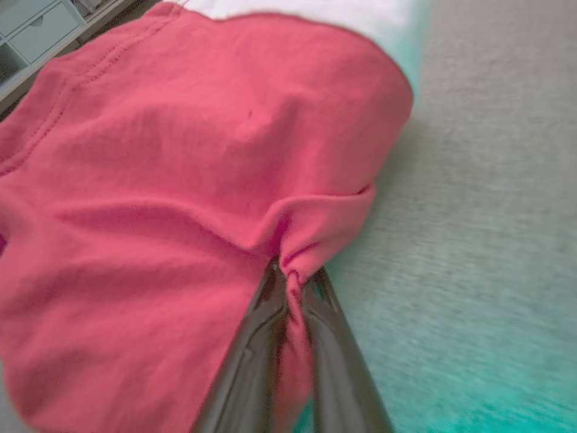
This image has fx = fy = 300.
[request] Measure the straight-line distance from point (356, 147) to point (305, 179). (in metres) Digits only.
[reply] 0.017
[request] From where this photo was taken, how far away is the garment near (146, 169), in metres? Digits only.
[reply] 0.106
[request] Compute the depth of point (503, 390) in camera coordinates. (in metres) Digits only.
[reply] 0.066
[request] Is it point (268, 321) or point (386, 168) that's closer to the camera?
[reply] point (268, 321)
